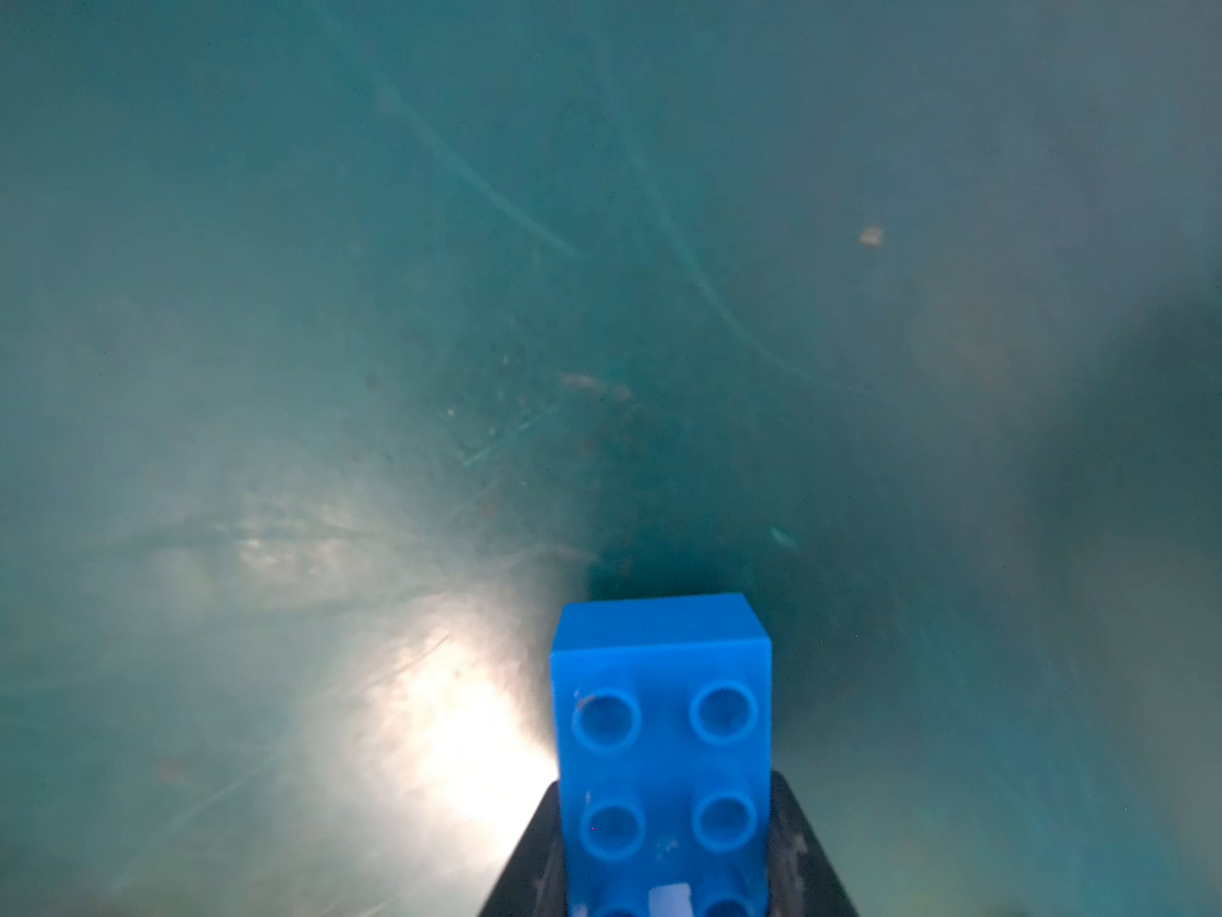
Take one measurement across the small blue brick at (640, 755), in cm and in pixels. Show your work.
Real size ≈ 3.0 cm
Edges: (558, 755), (769, 755)
Apparent size = 769 - 558 = 211 px
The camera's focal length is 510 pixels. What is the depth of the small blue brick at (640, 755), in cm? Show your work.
Depth = focal length × real size / apparent size = 510 × 3.0 / 211 = 7.3 cm
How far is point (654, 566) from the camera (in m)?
0.098
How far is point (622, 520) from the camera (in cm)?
9.6
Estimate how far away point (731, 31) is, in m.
0.083
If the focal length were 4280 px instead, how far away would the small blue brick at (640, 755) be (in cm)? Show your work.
Depth = focal length × real size / apparent size = 4280 × 3.0 / 211 = 60.9 cm
